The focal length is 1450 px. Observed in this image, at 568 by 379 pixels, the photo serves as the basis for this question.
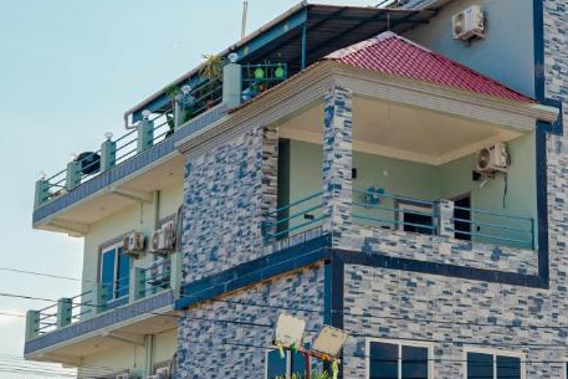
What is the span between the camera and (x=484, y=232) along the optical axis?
32409 millimetres

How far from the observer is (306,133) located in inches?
1307

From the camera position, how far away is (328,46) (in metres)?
35.7

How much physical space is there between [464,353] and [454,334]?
1.44ft

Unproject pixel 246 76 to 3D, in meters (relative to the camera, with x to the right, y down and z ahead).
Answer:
(-0.92, -2.82, 36.26)

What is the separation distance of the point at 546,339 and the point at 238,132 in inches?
336

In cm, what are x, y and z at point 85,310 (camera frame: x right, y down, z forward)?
(-559, 340, 4125)

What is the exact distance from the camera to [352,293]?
1140 inches

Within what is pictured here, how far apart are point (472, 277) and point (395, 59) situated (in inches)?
202

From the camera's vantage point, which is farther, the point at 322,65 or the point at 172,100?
the point at 172,100

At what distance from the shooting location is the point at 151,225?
130 feet

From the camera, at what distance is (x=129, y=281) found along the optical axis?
127 feet

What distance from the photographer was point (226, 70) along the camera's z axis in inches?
1382

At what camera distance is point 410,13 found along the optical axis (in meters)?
35.4

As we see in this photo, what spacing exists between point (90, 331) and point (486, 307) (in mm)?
12876

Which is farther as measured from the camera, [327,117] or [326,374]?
[327,117]

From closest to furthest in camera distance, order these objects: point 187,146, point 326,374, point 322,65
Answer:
point 326,374, point 322,65, point 187,146

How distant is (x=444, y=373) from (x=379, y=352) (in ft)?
5.23

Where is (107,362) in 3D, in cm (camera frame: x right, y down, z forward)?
(-486, 477, 4038)

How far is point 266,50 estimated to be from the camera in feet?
116

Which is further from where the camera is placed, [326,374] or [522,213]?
[522,213]

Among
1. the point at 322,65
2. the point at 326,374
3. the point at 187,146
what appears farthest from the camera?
the point at 187,146

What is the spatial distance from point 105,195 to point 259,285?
972 centimetres
